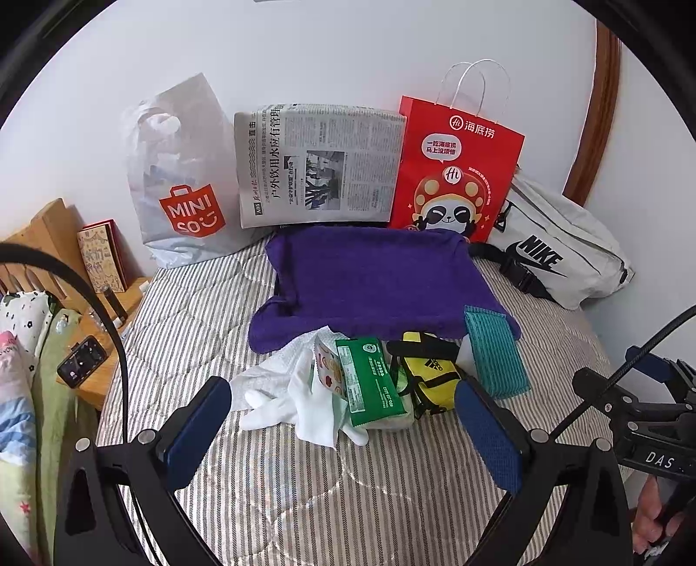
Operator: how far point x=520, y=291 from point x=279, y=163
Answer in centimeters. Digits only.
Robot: 51
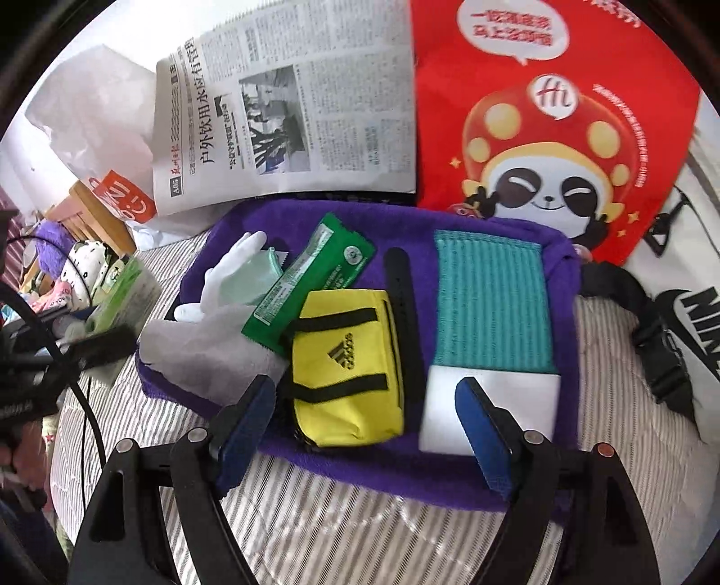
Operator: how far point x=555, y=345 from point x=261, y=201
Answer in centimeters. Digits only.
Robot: 30
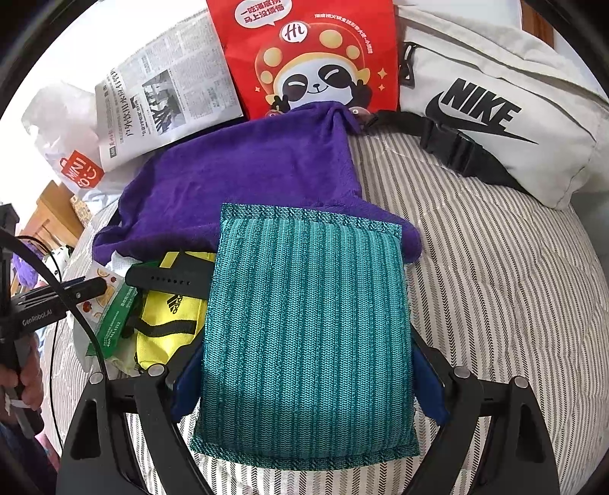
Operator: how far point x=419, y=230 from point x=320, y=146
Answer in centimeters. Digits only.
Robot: 16
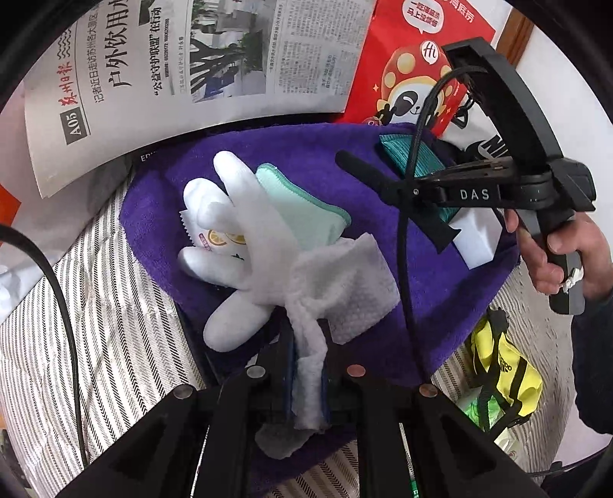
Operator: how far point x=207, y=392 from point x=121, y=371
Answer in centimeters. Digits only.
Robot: 8
